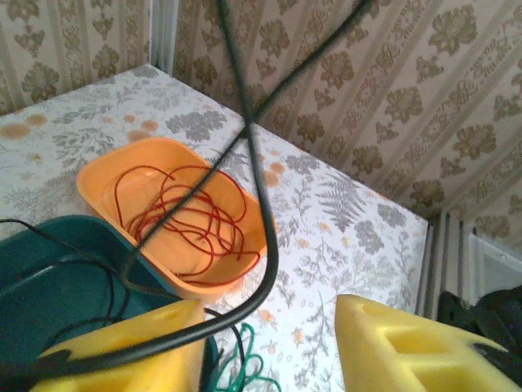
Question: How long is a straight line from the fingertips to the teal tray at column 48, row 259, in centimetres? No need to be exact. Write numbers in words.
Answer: thirty-six centimetres

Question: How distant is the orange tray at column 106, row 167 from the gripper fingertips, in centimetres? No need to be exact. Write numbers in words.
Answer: forty centimetres

